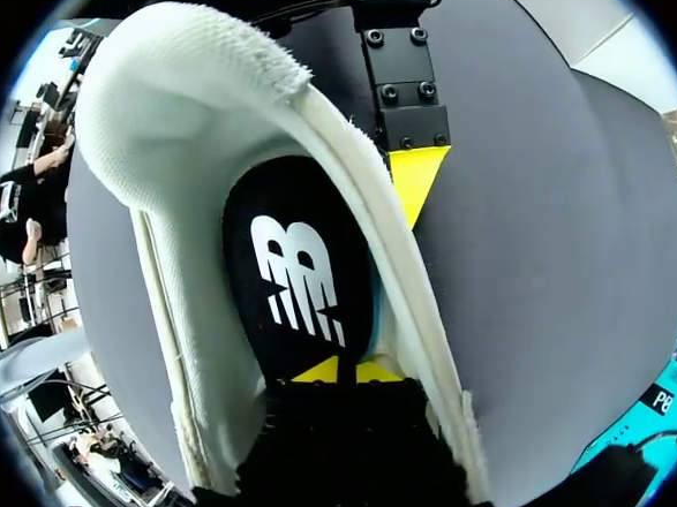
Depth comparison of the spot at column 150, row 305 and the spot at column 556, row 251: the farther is the spot at column 150, row 305.
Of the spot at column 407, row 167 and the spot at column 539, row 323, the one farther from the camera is the spot at column 539, row 323.
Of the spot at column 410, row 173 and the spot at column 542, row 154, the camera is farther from the spot at column 542, row 154.
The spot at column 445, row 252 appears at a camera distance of 118 millimeters.
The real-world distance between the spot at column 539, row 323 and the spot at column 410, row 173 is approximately 129 millimeters.
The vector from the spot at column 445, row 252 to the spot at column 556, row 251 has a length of 79 millimeters.
